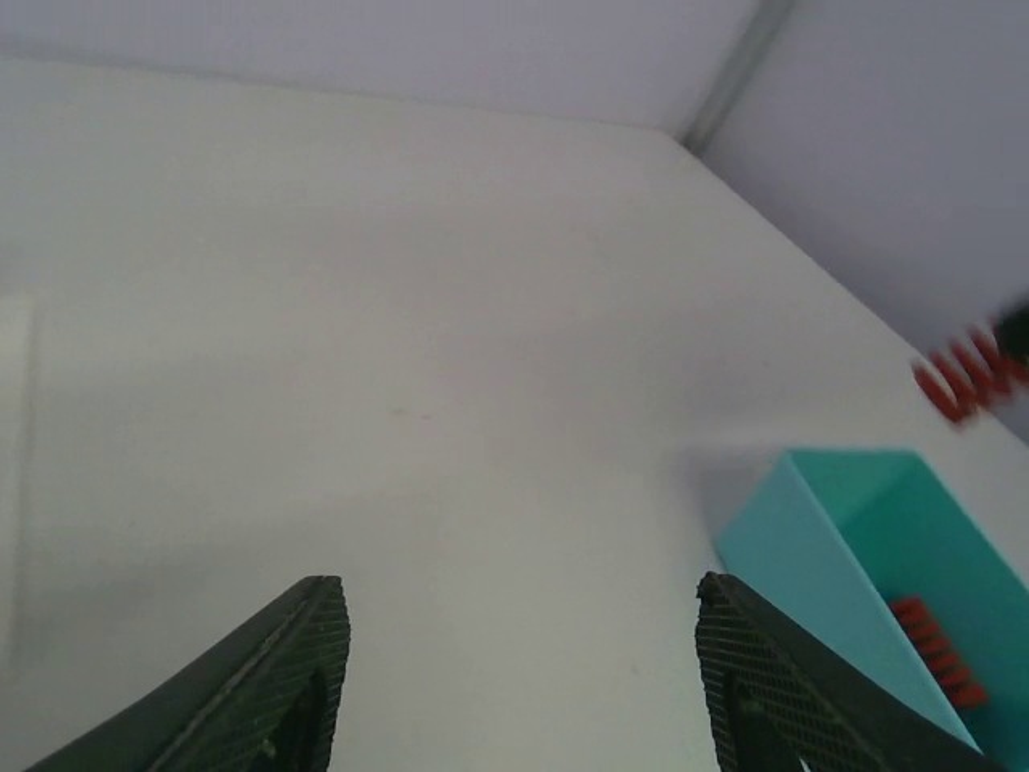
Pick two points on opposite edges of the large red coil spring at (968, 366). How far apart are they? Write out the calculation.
Physical span: about 2.7 cm
Endpoints: (955, 342), (990, 407)
Span in the image = sqrt((990 - 955)^2 + (407 - 342)^2) = 74 px
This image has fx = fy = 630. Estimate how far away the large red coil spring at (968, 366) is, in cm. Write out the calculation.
Depth = focal length * physical span / span in the image = 630 * 2.7 / 74 = 23.0 cm
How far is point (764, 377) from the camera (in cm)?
46.9
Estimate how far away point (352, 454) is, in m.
0.285
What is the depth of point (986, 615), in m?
0.292
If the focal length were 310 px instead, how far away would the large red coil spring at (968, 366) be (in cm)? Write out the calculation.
Depth = focal length * physical span / span in the image = 310 * 2.7 / 74 = 11.3 cm
